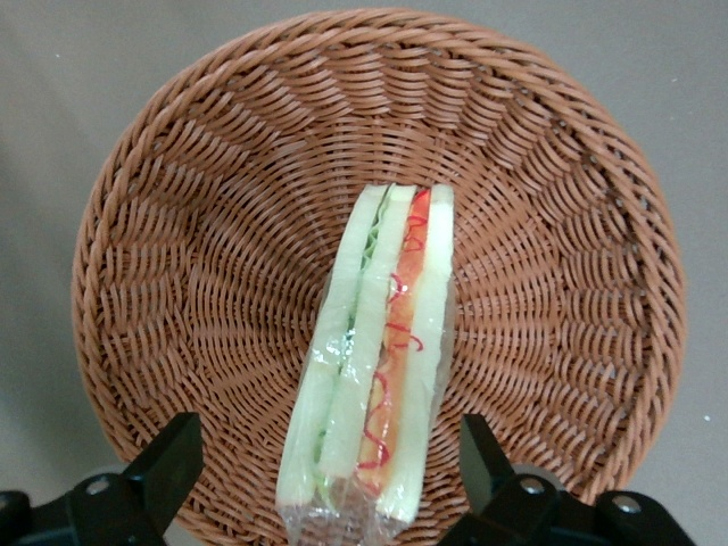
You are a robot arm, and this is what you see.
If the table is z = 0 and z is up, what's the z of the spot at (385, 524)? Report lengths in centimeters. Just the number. 13.1
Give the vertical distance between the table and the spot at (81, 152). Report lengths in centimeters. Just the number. 0.0
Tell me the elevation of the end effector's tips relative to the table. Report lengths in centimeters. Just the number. 10.7
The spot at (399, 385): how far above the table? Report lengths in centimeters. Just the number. 10.6
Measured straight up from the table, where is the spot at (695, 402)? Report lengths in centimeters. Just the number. 0.0
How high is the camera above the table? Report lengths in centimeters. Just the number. 25.7
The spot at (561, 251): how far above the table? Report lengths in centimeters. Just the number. 1.5
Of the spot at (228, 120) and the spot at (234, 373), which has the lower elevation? spot at (234, 373)
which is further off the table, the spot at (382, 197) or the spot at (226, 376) spot at (382, 197)
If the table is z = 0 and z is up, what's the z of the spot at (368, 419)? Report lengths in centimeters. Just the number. 11.7
